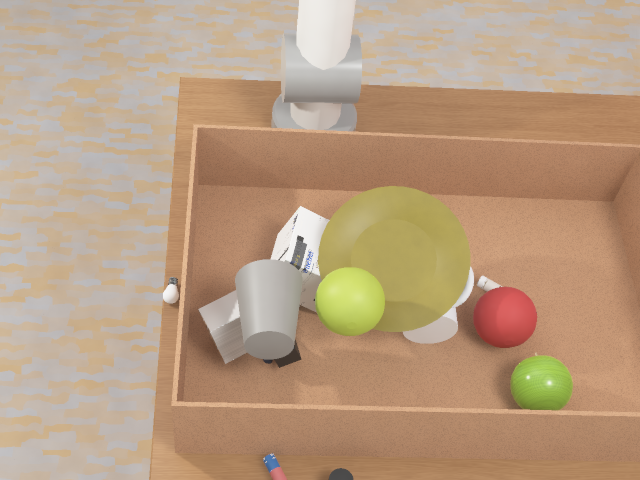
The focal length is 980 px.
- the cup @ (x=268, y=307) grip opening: 6.8 centimetres
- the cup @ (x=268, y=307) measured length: 11.2 centimetres
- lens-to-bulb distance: 123.0 centimetres
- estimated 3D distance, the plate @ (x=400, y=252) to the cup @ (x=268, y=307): 20.6 centimetres
